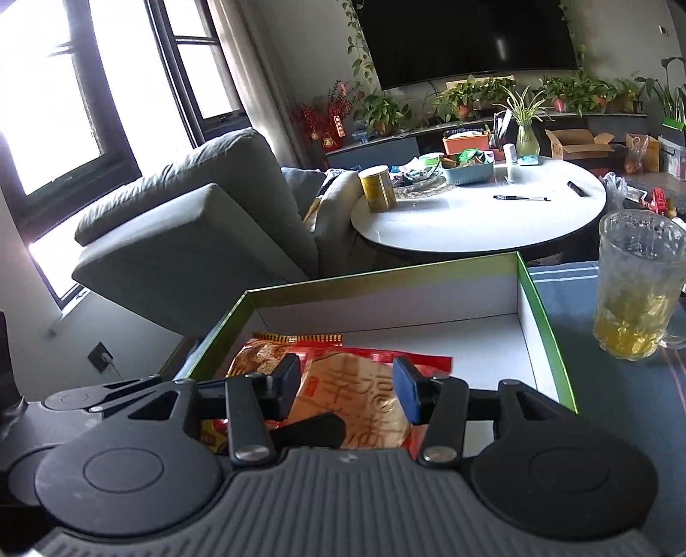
What's the depth to the spot at pixel (586, 89)?
148.5 cm.

Tell me if the spot at pixel (475, 138) is farther away than the spot at pixel (493, 284). (yes/no)
Yes.

Is the camera closer to the spot at pixel (261, 303) than to the spot at pixel (281, 213)? (yes/no)
Yes.

